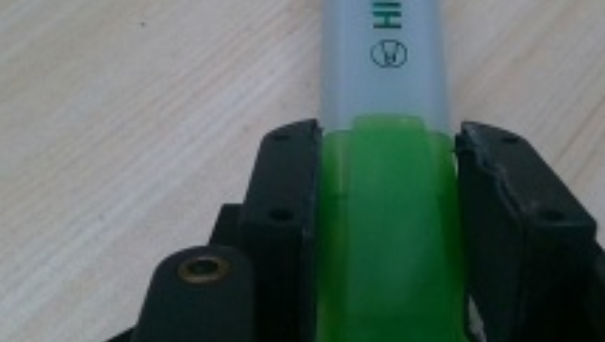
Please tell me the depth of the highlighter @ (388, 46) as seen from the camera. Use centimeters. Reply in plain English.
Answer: It's about 11 centimeters away.
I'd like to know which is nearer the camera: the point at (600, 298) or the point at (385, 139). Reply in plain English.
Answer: The nearer one is the point at (600, 298).
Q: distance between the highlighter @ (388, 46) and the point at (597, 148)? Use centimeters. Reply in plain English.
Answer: Around 5 centimeters.
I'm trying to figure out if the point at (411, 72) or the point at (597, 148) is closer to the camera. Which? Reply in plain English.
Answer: The point at (411, 72) is closer.
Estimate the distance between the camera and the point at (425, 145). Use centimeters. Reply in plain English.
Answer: Close to 9 centimeters.
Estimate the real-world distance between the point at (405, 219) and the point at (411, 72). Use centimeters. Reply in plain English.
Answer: Around 3 centimeters, point to point.
